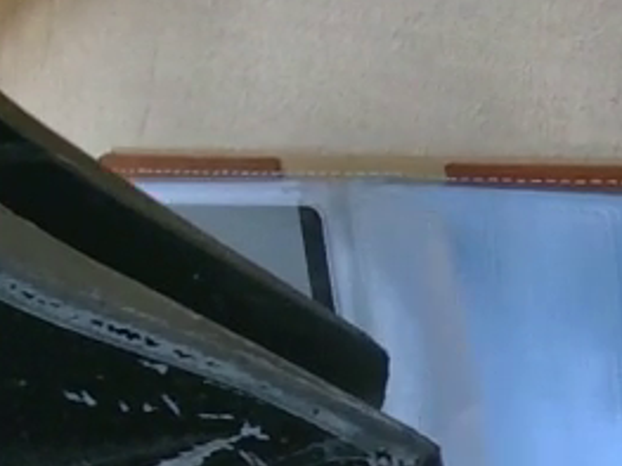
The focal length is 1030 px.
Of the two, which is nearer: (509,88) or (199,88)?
(509,88)

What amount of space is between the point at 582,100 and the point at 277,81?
70 mm

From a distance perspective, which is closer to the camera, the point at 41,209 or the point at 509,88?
the point at 41,209

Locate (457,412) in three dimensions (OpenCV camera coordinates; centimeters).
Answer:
(2.9, 3.6, 20.8)

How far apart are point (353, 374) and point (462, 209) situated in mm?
48

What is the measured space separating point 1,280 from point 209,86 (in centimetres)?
13.3

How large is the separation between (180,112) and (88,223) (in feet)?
0.348

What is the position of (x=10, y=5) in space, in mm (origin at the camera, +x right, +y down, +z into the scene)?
(-67, -52, 274)

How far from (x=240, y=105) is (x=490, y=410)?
86 mm

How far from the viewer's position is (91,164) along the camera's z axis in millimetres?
151

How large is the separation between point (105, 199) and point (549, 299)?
0.268 feet

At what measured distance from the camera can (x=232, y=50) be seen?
233 mm

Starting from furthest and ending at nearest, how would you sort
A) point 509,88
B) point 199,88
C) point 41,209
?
1. point 199,88
2. point 509,88
3. point 41,209

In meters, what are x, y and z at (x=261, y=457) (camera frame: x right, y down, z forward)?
(-0.006, 0.030, 0.138)

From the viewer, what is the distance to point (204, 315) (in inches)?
5.86

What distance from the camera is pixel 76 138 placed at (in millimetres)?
272

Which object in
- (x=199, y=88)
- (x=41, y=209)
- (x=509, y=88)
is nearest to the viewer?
(x=41, y=209)

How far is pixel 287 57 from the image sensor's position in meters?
0.224

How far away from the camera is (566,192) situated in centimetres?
18.1

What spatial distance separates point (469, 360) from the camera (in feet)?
0.665

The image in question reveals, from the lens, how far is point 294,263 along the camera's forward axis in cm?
22.6

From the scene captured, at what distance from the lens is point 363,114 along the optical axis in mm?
215
